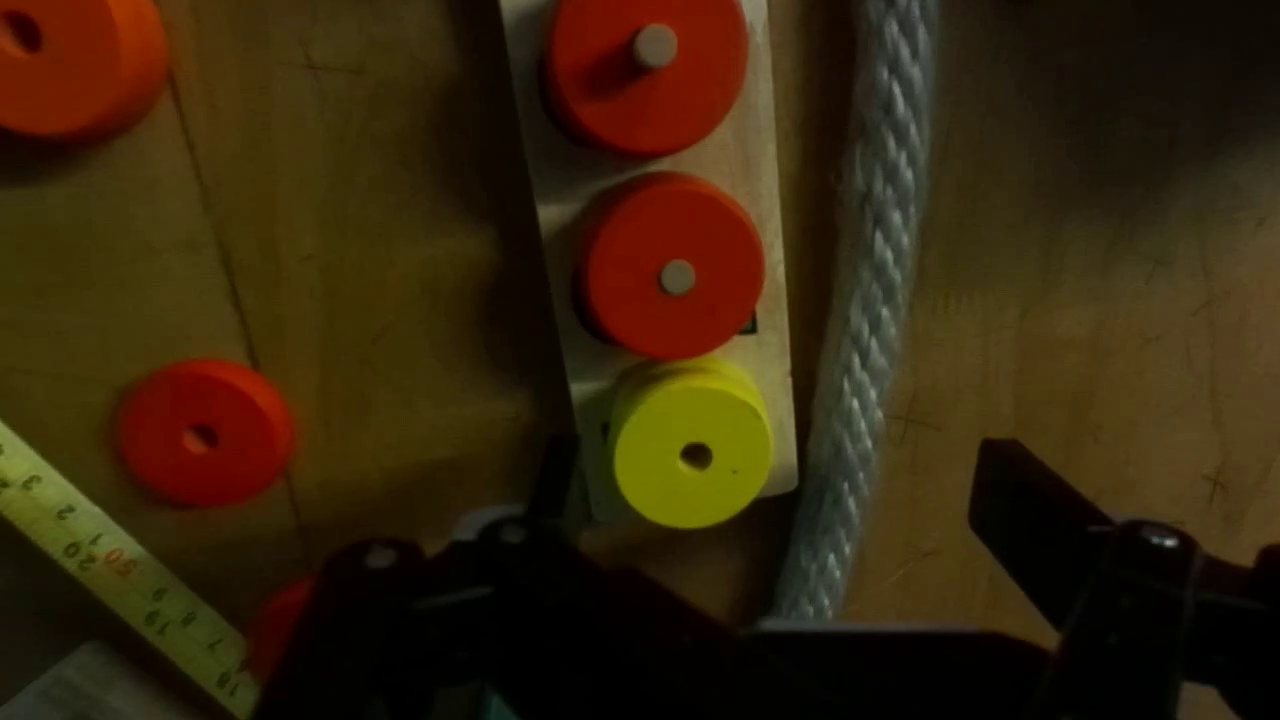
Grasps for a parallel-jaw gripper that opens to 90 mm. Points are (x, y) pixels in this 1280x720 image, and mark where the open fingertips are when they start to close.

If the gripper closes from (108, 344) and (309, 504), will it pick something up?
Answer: Yes

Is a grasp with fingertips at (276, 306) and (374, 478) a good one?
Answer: No

